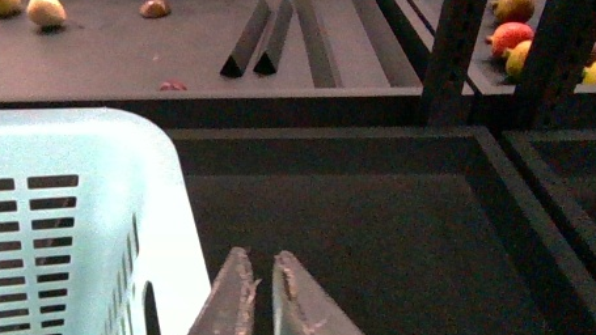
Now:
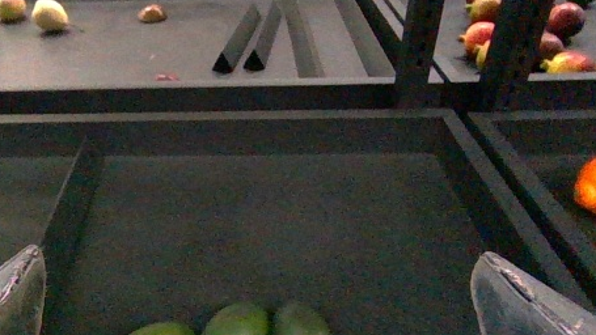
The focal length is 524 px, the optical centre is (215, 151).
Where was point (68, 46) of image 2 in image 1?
[66, 45]
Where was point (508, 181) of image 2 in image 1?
[554, 216]
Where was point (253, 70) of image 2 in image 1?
[264, 73]
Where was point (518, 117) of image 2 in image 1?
[558, 137]
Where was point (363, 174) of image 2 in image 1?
[388, 199]
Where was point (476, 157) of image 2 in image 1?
[516, 187]
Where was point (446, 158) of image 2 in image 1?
[479, 183]
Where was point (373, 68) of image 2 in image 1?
[395, 75]
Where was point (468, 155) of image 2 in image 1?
[507, 183]
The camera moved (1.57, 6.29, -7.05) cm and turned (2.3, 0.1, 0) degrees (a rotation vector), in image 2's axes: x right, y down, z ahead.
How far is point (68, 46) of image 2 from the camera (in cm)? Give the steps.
In image 1: (66, 45)
Lens distortion: small
Corrected for the turn = (66, 45) rotated by (-2.3, -0.1, 0) degrees = (66, 67)
Shift in y = 67 − 46 = 21 px
Pixels from centre = 67 − 151 = -84 px
Depth = (focal length × move down − pixels from centre × move ahead) / shift = (524 × 6.29 − (-84) × (-7.05)) / 21 = (3295.96 − 592.2) / 21 = 2703.76 / 21 = 128.8 cm
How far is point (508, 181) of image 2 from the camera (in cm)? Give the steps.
In image 1: (554, 216)
Lens distortion: small
Corrected for the turn = (554, 216) rotated by (-2.3, -0.1, 0) degrees = (555, 237)
Shift in y = 237 − 181 = 56 px
Pixels from centre = 237 − 151 = 86 px
Depth = (focal length × move down − pixels from centre × move ahead) / shift = (524 × 6.29 − 86 × (-7.05)) / 56 = (3295.96 − (-606.3)) / 56 = 3902.26 / 56 = 69.7 cm
